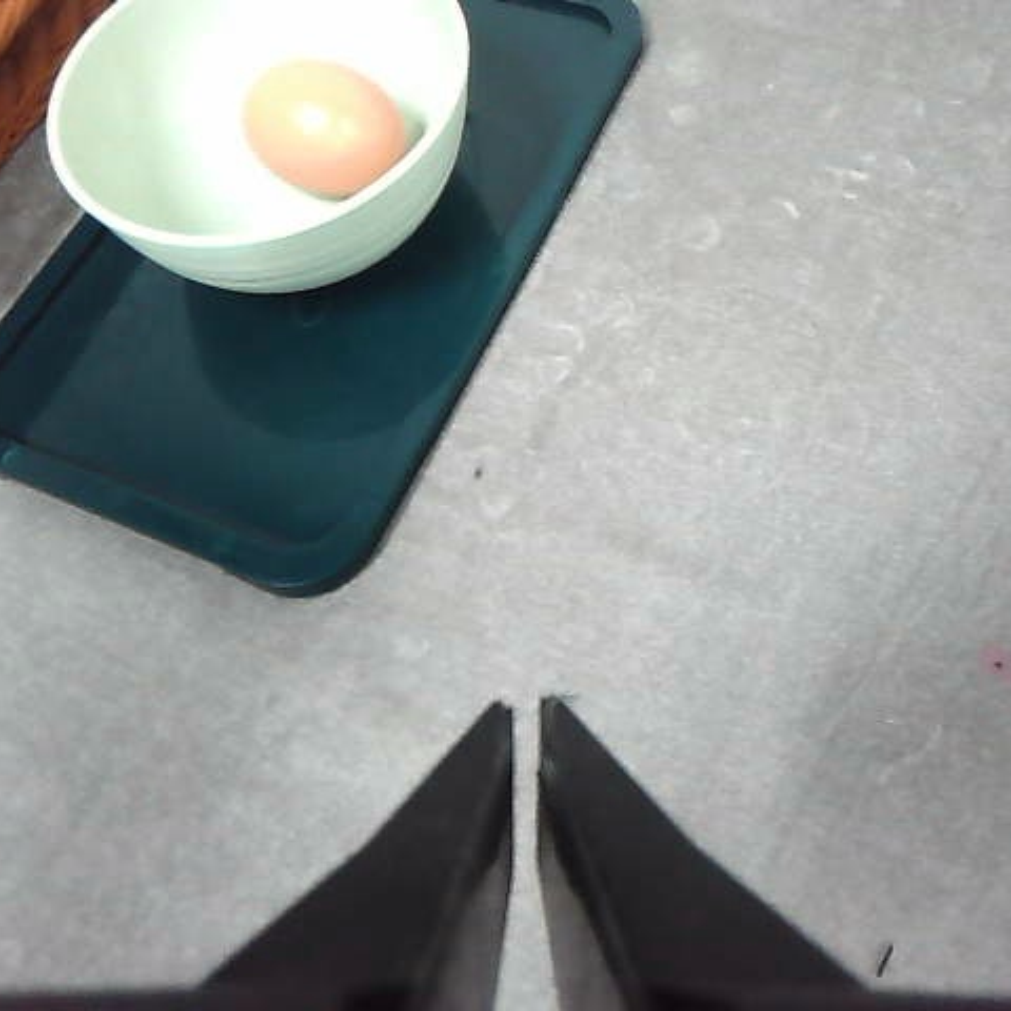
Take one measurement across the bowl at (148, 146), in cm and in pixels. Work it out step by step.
Real span ~ 12.3 cm
Edges: (49, 146), (458, 146)
Span in the image = 458 - 49 = 409 px
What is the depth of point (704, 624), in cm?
27.4
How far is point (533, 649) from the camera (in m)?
0.276
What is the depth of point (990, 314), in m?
0.307
